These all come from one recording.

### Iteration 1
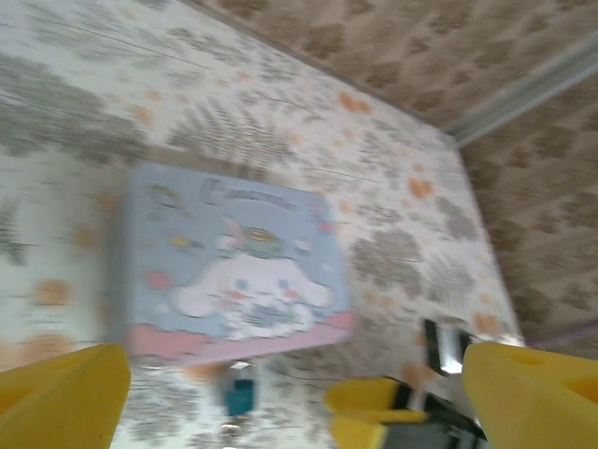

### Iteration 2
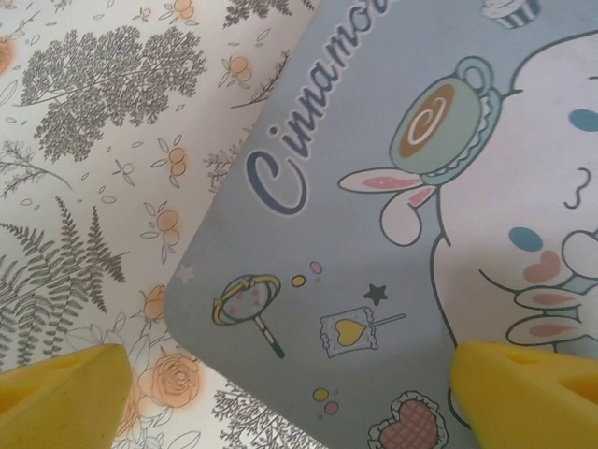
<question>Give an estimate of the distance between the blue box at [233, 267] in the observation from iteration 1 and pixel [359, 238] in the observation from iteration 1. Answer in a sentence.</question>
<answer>The vector from the blue box at [233, 267] in the observation from iteration 1 to pixel [359, 238] in the observation from iteration 1 has a length of 25.1 centimeters.</answer>
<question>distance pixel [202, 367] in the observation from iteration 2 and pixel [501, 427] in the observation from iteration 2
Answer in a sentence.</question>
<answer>Pixel [202, 367] in the observation from iteration 2 and pixel [501, 427] in the observation from iteration 2 sit about 13.9 centimeters from each other.</answer>
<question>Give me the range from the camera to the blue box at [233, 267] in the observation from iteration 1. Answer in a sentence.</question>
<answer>The camera is separated from the blue box at [233, 267] in the observation from iteration 1 by 24.7 centimeters.</answer>
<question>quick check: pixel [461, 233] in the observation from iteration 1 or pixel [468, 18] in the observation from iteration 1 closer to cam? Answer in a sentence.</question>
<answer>The nearer to the camera, of pixel [461, 233] in the observation from iteration 1 and pixel [468, 18] in the observation from iteration 1, is pixel [468, 18] in the observation from iteration 1.</answer>
